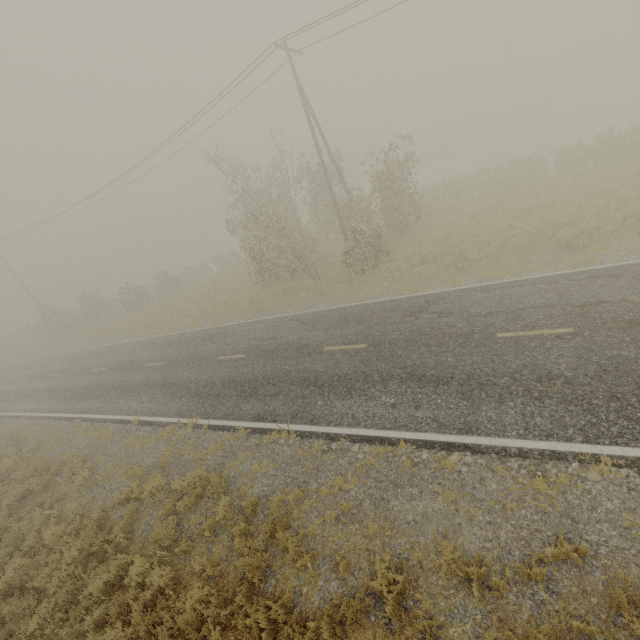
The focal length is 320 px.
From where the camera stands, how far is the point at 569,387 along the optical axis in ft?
23.1

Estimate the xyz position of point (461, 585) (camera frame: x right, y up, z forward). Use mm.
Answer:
(2240, -4204, 5066)

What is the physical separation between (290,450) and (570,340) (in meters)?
7.84

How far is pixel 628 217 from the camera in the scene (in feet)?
41.6

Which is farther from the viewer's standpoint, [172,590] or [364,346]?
[364,346]

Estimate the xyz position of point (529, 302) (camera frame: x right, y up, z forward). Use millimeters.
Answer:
(6603, 552, 10086)

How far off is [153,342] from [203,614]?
18.0 m

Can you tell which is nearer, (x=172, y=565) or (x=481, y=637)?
(x=481, y=637)

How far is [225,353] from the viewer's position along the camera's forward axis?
50.3ft

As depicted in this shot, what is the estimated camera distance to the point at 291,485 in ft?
25.8

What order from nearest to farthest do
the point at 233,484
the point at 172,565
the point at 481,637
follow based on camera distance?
the point at 481,637 → the point at 172,565 → the point at 233,484

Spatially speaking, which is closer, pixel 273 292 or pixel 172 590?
pixel 172 590

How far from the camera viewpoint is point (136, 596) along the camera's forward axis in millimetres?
6980

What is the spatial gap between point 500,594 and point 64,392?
76.4 ft

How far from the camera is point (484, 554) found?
17.0 ft

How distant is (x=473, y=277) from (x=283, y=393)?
9072 millimetres

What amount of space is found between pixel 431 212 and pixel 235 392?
19788mm

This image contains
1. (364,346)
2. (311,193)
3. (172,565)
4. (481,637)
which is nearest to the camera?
(481,637)

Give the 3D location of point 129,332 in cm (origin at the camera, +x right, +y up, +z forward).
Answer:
(-1572, -103, 2641)

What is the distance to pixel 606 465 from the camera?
5.69m

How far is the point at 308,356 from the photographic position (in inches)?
482

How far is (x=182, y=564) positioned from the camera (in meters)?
7.26
